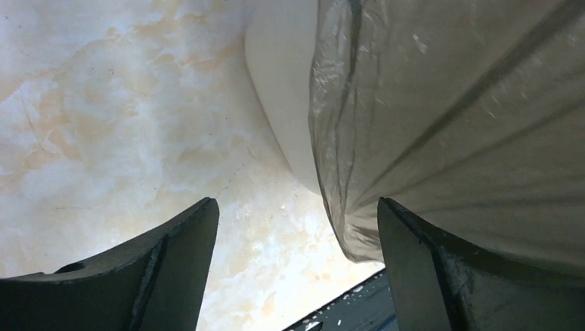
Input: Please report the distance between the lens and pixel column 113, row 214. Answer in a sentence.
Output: Along the camera's viewing axis, pixel column 113, row 214 is 22.1 cm out.
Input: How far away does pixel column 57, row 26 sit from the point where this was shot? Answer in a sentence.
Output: Pixel column 57, row 26 lies at roughly 19.7 cm from the camera.
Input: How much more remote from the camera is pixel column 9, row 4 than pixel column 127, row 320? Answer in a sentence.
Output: Pixel column 9, row 4 sits deeper in the scene than pixel column 127, row 320, by 11.3 cm.
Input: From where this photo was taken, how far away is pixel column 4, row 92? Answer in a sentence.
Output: From the viewpoint of this photo, pixel column 4, row 92 is 18.6 cm away.
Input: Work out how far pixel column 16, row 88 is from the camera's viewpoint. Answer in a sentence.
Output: The camera is separated from pixel column 16, row 88 by 18.9 cm.
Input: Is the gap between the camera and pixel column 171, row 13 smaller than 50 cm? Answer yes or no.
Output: yes
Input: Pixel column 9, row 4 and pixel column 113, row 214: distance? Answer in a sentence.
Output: Between pixel column 9, row 4 and pixel column 113, row 214, the distance is 13.6 cm.
